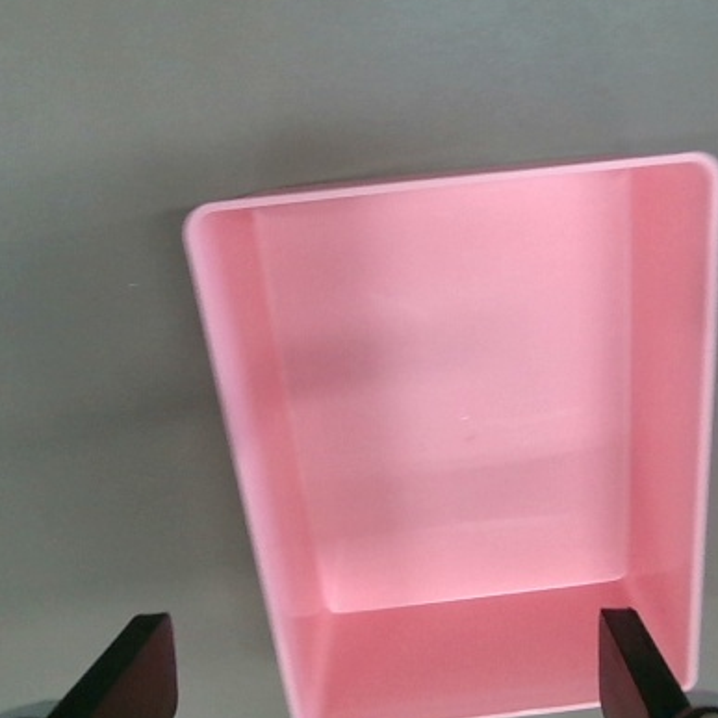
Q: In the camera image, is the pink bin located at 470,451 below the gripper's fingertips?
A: No.
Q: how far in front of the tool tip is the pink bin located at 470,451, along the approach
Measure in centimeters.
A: It's 30.7 cm.
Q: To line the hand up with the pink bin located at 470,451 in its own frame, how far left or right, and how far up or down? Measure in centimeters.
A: Shift 3.7 cm right and 3.6 cm down.
